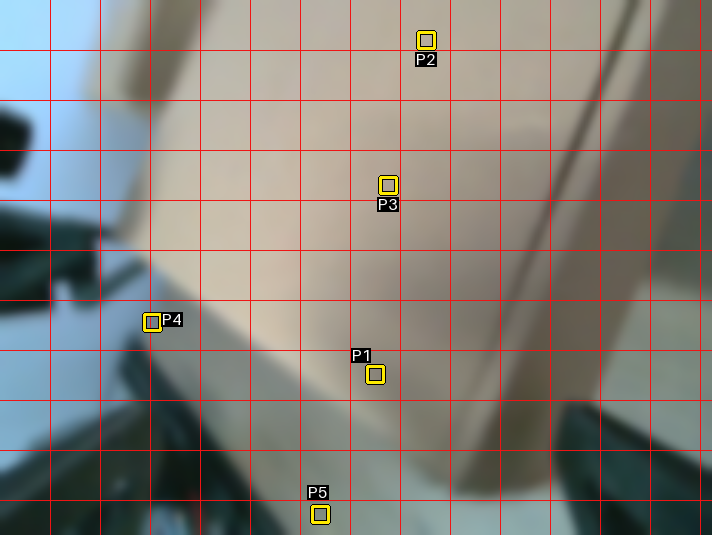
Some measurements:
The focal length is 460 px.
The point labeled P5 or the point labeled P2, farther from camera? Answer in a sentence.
Comparing the point labeled P5 with the point labeled P2, the object at greater depth is the point labeled P5.
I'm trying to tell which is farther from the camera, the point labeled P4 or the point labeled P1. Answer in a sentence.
Between the point labeled P4 and the point labeled P1, the more distant from the lens is the point labeled P4.
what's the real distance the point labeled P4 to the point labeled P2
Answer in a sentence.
The Euclidean distance from the point labeled P4 to the point labeled P2 measures 0.64 m.
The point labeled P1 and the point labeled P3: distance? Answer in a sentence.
A string stretched from the point labeled P1 to the point labeled P3 would measure 0.05 m.
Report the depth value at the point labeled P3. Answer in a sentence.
The point labeled P3 has a depth from the camera of 0.13 m.
